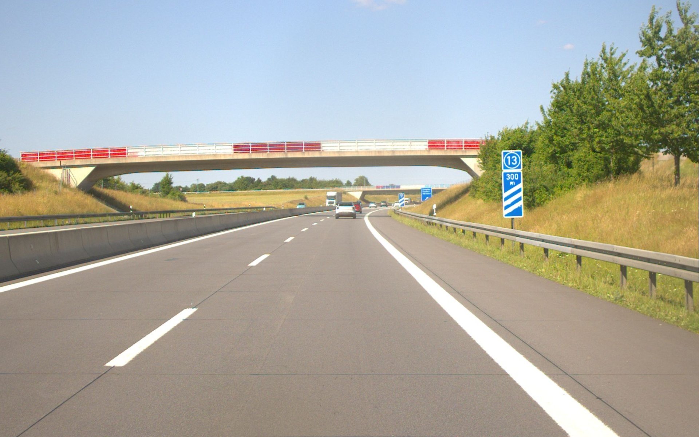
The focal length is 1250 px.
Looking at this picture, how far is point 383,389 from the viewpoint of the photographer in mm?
9933

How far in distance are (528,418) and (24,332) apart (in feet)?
24.0

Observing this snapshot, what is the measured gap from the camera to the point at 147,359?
11875mm

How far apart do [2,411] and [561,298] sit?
38.7ft

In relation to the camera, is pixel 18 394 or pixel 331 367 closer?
pixel 18 394

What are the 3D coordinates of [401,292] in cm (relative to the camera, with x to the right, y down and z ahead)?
(87, 125, 2008)

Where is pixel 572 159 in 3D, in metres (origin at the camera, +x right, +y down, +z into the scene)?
(12.22, -2.95, 67.61)

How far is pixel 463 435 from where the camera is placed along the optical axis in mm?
8106

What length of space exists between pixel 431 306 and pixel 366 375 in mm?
6933

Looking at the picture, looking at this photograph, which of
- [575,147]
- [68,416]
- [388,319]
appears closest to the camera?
[68,416]

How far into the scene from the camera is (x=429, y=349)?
500 inches

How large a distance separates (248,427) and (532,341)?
5.71m

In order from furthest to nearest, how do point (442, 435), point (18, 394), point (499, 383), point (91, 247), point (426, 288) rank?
point (91, 247)
point (426, 288)
point (499, 383)
point (18, 394)
point (442, 435)

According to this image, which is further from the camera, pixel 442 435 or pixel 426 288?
pixel 426 288

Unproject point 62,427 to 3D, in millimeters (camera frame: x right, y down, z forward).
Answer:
(-1875, 1400, 8227)

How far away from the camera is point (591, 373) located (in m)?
11.0

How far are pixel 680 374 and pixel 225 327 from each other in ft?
18.9

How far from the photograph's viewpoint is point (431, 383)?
10.3 meters

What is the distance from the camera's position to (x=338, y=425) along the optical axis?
8392 mm

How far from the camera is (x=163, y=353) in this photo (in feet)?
40.1

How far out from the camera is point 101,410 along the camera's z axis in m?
8.93

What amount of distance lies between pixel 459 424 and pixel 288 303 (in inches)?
388

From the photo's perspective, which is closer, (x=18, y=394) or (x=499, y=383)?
(x=18, y=394)
